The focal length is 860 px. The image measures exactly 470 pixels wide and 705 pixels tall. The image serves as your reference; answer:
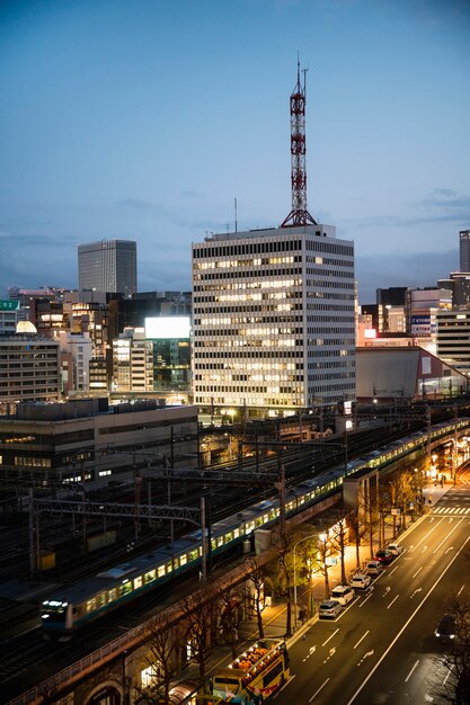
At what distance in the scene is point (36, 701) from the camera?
94.1ft

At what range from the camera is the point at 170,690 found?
3556 cm

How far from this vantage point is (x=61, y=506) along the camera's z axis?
57.2m

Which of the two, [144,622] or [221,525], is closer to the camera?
[144,622]

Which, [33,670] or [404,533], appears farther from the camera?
[404,533]

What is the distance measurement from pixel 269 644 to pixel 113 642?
8.91 meters

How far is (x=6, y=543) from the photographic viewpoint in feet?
183

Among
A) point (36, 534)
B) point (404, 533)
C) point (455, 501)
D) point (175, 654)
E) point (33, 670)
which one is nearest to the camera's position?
point (33, 670)

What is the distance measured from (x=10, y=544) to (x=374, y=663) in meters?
26.5

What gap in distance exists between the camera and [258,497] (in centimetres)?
6512

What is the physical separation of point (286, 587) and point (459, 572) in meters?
12.6

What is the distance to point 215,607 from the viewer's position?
39.8 m

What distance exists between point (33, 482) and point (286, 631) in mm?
36388

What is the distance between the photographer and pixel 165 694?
111 feet

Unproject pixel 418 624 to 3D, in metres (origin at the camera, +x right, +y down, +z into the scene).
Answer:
(9.46, 14.01, 44.31)

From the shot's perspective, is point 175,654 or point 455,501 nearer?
point 175,654

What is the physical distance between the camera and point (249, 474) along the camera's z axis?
58500mm

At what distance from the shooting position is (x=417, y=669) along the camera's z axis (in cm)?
3819

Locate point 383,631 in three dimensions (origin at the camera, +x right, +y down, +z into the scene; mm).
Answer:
(7471, 14008, 43219)

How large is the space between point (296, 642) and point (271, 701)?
7.02 m

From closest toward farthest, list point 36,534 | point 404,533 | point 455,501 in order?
point 36,534 → point 404,533 → point 455,501

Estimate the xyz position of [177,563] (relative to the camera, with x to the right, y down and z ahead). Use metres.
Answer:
(-2.94, 10.82, 44.06)

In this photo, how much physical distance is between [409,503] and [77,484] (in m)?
29.5
